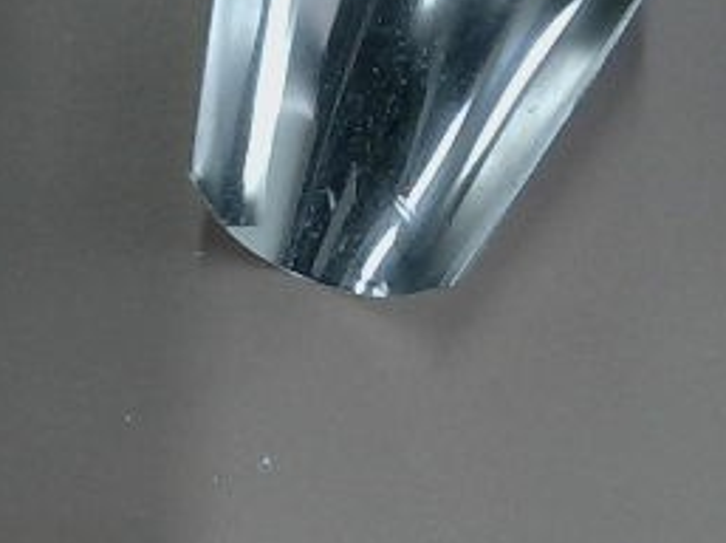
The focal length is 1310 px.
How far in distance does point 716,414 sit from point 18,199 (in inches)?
7.14

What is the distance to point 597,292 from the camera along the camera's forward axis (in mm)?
325

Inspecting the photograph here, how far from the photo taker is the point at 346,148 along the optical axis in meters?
0.306

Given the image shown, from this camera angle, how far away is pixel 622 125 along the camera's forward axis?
32.6 centimetres

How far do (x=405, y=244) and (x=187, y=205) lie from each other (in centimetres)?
5.6

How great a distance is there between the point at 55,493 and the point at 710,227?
176mm

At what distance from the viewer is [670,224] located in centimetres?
32.6

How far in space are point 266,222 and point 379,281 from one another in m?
0.031

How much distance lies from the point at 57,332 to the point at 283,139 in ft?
0.250

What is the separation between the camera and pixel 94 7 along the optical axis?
324mm

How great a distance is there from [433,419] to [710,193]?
88 millimetres

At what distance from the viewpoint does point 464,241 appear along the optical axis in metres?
0.311

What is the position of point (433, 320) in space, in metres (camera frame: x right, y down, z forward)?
(0.017, 0.012, 0.325)

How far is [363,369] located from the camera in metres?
0.325

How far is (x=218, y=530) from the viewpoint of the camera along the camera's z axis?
1.065 ft

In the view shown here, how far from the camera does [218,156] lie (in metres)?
0.307

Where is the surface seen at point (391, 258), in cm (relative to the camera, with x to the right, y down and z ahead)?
(0.7, -0.3, 31.2)

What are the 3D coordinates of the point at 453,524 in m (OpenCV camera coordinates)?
(0.022, 0.063, 0.325)
